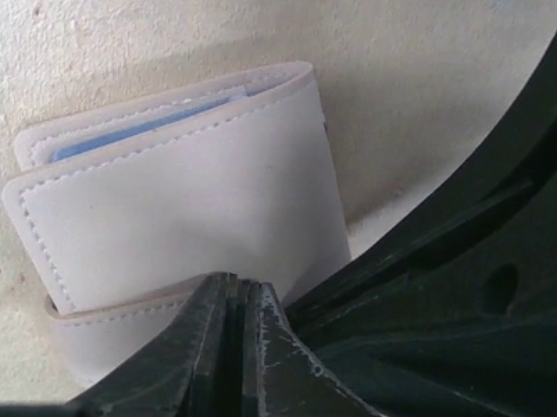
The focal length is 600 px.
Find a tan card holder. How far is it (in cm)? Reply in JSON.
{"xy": [188, 198], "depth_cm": 14.1}
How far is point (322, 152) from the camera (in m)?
0.15
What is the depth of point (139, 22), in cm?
14.4
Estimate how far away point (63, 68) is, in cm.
14.2
